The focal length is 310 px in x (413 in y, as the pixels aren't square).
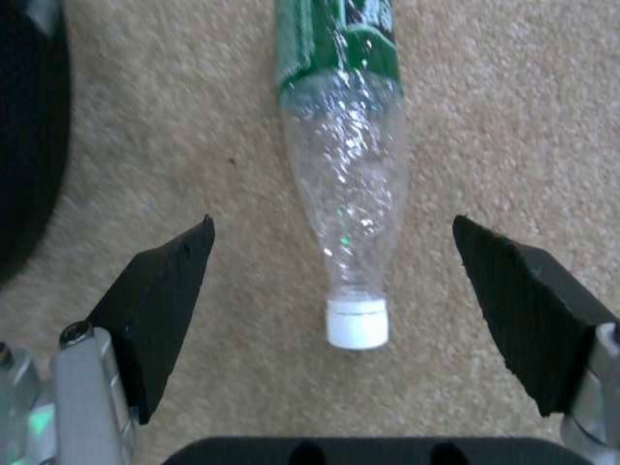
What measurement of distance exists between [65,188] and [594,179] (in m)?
0.36

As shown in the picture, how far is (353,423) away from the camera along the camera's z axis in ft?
0.65

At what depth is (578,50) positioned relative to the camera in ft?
0.68

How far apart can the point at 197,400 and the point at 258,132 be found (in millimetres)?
142

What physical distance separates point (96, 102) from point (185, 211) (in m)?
0.10

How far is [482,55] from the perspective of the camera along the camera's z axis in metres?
0.21

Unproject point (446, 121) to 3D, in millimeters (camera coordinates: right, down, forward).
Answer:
(92, -55, 211)

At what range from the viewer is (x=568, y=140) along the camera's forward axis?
204 millimetres

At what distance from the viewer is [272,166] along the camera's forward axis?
0.713 ft

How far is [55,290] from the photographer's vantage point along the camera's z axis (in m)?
0.22

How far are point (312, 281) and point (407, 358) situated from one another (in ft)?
0.23

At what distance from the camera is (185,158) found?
0.22 meters

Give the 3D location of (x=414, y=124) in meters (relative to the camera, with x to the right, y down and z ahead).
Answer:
(0.071, -0.054, 0.213)

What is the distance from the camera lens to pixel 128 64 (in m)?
0.23

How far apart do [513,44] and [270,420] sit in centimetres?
24.9

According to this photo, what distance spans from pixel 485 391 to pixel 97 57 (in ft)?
1.06

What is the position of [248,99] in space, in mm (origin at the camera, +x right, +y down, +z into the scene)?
(-44, -70, 223)

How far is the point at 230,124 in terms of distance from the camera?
222 mm
